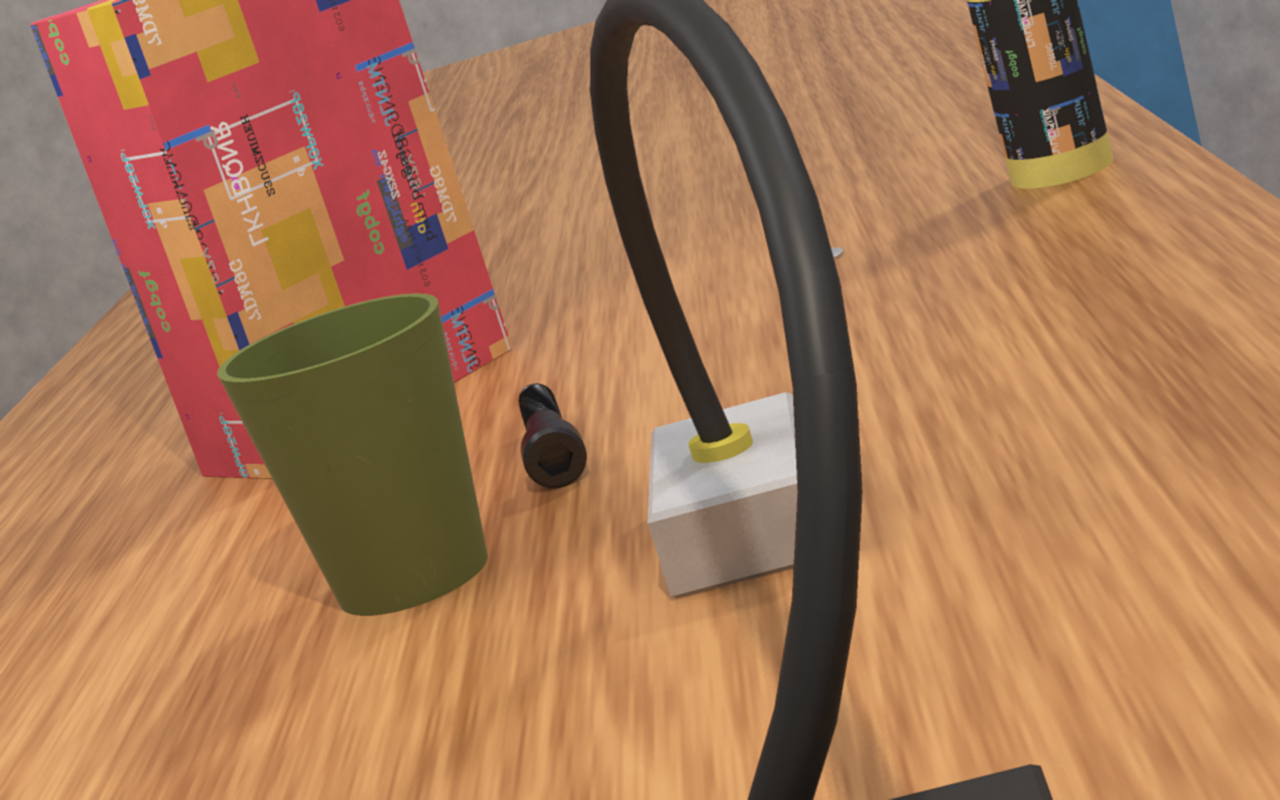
closer one? the box at (265, 181) / the cup at (367, 449) The cup.
Quick one: depth of the spot at pixel (908, 586)? Report lengths in m. Round it. 0.60 m.
How much distance separates the camera from the bolt at (549, 440)? Report lengths in m. Round it. 0.77 m.
Please compute the straight-line distance between the box at (265, 181) and the cup at (367, 449). Report lengths in m. Round it. 0.25 m.
If I'm looking through this camera, how far away is the spot at pixel (1219, 25)? Report lengths in m. Round it. 3.64 m.
Which object lies further away from the lens, the spot at pixel (1274, 151) or the spot at pixel (56, 681)? The spot at pixel (1274, 151).
How far does the spot at pixel (383, 513) lie from the point of view of this shot? Report lengths in m. Round it. 0.69 m.
